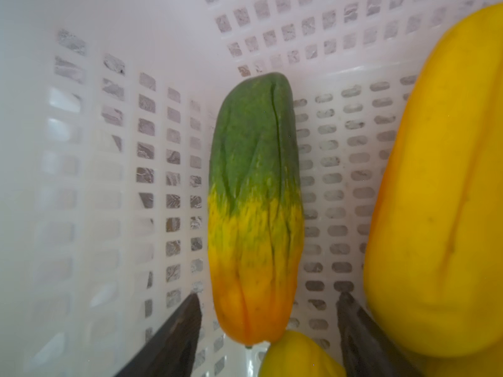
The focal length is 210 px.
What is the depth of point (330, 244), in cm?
12.3
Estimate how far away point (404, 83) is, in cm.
12.1
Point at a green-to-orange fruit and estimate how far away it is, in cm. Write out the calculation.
Pixel: (255, 195)
Opposite edges: (208, 209), (302, 209)
Size in the image = 302 − 208 = 94 px
Actual size ≈ 4.4 cm
Depth = focal length × actual size ÷ size in the image = 210 × 4.4 ÷ 94 = 9.8 cm
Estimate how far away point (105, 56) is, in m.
0.082
